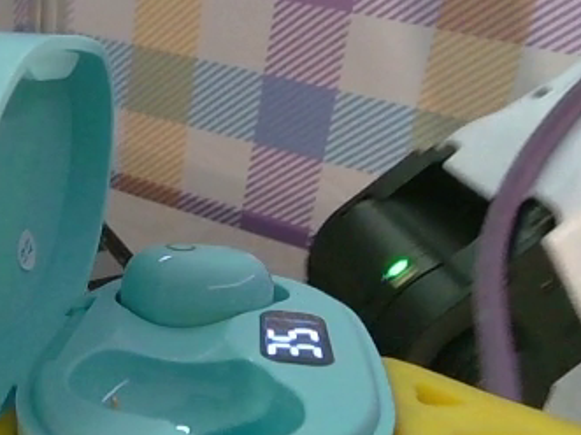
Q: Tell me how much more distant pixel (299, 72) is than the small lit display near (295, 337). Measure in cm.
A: approximately 70.2cm
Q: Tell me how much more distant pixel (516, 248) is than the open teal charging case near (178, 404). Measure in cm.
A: approximately 13.3cm
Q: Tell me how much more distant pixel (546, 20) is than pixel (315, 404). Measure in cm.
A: approximately 62.5cm
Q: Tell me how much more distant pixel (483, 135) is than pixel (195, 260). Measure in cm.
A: approximately 15.0cm
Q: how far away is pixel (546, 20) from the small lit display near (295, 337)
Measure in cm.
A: approximately 69.2cm
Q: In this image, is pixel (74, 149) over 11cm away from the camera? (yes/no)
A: no
